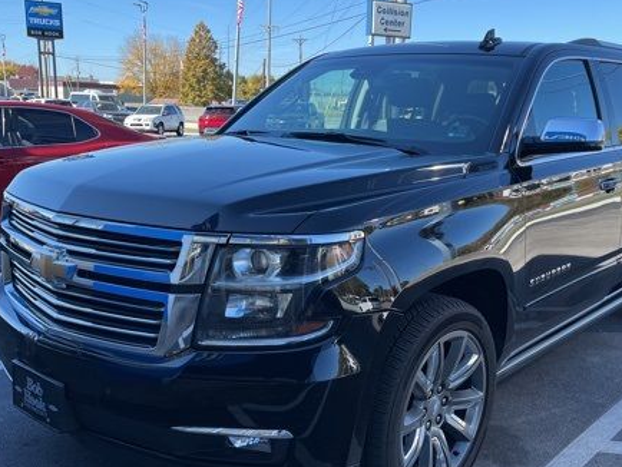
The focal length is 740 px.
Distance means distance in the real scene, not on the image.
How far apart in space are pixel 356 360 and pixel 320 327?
6.8 inches

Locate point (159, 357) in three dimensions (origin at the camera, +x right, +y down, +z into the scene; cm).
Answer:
(-49, 40, 240)

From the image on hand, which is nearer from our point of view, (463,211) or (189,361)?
(189,361)

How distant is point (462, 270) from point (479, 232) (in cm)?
21

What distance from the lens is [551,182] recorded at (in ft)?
11.6

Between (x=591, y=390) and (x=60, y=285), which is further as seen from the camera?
(x=591, y=390)

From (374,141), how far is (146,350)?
166cm

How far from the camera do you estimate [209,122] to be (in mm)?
32207

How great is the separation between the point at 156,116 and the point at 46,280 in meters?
34.0

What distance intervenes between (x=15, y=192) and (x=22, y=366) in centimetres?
78

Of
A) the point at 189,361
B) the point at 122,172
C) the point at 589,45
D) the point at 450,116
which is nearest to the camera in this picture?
the point at 189,361

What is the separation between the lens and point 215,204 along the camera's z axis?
244 cm

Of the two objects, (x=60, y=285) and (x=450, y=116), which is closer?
(x=60, y=285)

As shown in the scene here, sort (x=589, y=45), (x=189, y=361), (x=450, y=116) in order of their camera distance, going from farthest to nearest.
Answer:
1. (x=589, y=45)
2. (x=450, y=116)
3. (x=189, y=361)

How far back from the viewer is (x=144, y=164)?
3000mm

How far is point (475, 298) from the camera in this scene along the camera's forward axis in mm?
3305

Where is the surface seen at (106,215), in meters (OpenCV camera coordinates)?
(-0.70, -0.06, 2.56)

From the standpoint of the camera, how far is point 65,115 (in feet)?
30.2

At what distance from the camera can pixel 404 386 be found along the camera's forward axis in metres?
2.65

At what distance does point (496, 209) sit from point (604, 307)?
70.7 inches

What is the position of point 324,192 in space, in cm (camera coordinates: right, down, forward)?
(5, -14, 260)

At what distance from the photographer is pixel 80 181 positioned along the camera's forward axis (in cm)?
282

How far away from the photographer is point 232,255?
2369 mm
